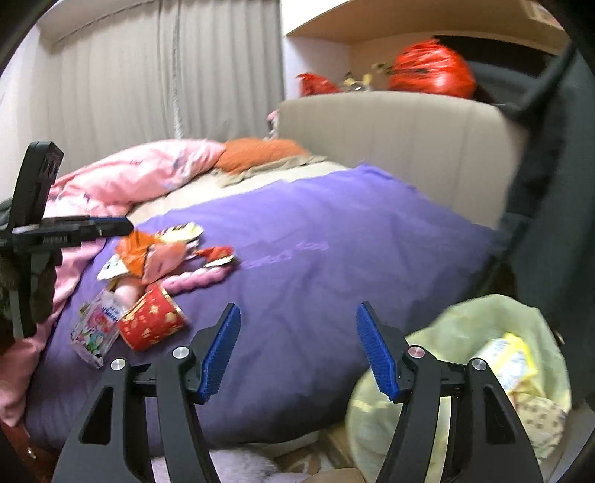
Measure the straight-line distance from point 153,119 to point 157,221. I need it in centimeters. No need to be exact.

~166 cm

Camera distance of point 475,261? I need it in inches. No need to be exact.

~14 in

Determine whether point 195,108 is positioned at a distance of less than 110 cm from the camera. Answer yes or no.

no

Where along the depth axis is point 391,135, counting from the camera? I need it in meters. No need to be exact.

~0.67 m

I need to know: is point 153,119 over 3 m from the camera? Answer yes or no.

no

